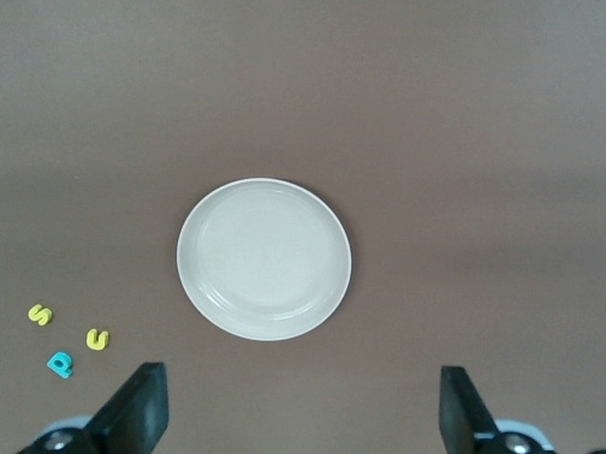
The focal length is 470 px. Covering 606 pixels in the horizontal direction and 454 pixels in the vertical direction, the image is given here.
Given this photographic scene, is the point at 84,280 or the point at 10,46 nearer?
the point at 10,46

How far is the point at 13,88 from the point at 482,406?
0.583 m

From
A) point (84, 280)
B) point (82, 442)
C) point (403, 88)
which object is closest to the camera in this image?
point (82, 442)

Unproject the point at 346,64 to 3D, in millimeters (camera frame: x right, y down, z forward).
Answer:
(47, -173, 485)

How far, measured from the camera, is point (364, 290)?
0.560m

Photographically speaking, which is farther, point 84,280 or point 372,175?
point 84,280

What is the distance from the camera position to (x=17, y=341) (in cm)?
63.1

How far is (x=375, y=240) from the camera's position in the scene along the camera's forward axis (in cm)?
54.0

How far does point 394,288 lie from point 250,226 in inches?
7.34

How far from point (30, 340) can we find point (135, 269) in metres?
0.180

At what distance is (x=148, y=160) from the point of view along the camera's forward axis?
1.769 feet

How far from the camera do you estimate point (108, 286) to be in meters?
0.594

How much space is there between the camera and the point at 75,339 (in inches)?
24.49

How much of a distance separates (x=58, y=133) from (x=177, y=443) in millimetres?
432

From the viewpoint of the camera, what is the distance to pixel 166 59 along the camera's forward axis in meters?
0.502

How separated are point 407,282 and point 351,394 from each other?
171 millimetres

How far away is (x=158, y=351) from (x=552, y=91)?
562 mm

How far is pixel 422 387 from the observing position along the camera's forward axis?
0.592m

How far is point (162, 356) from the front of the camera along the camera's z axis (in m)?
0.617

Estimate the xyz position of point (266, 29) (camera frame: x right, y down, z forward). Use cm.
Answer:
(-3.8, -20.8, 48.2)

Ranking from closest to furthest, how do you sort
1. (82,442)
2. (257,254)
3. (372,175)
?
(82,442), (372,175), (257,254)

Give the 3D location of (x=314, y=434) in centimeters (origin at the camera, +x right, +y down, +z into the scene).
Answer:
(1.6, 27.6, 63.0)

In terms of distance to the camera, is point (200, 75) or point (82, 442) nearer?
point (82, 442)
